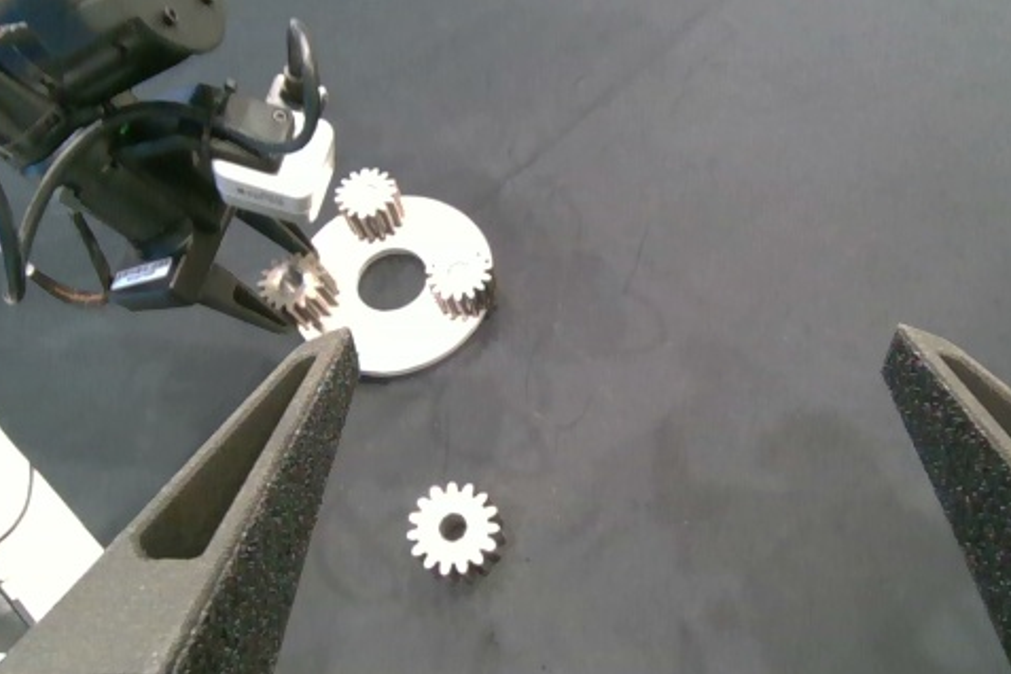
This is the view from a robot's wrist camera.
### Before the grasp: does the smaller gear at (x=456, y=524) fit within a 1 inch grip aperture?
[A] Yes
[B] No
[B]

